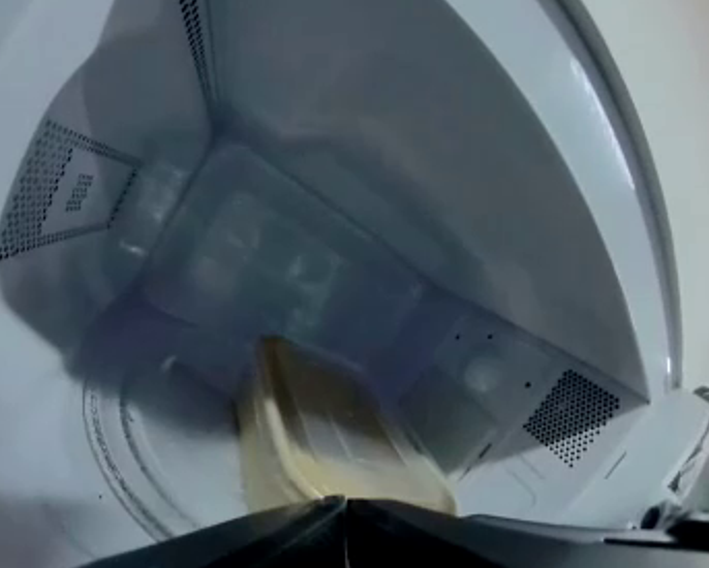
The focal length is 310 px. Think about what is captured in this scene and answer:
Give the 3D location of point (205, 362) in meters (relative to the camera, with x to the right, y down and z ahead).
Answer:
(-0.125, 0.063, 0.238)

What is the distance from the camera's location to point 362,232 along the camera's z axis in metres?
0.343

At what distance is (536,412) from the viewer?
0.665 feet

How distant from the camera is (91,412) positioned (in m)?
0.111

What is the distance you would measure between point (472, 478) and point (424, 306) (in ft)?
0.664

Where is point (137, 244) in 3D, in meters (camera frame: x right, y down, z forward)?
(-0.181, -0.040, 0.233)

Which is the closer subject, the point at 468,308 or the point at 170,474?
the point at 170,474

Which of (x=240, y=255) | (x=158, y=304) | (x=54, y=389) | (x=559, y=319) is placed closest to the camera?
(x=54, y=389)

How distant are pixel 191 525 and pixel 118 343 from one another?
0.138m

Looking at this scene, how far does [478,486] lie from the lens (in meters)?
0.199

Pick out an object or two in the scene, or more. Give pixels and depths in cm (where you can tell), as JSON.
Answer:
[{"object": "round turntable", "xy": [116, 463], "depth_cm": 9.6}, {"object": "food container", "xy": [315, 436]}]

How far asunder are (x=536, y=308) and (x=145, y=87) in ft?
0.755

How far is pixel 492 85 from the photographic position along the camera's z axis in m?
0.060

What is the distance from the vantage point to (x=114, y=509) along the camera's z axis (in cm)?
7.9

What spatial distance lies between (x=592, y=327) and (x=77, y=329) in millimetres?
279

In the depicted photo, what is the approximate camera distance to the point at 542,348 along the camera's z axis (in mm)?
226

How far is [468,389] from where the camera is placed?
0.258m

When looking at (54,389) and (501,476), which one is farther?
(501,476)
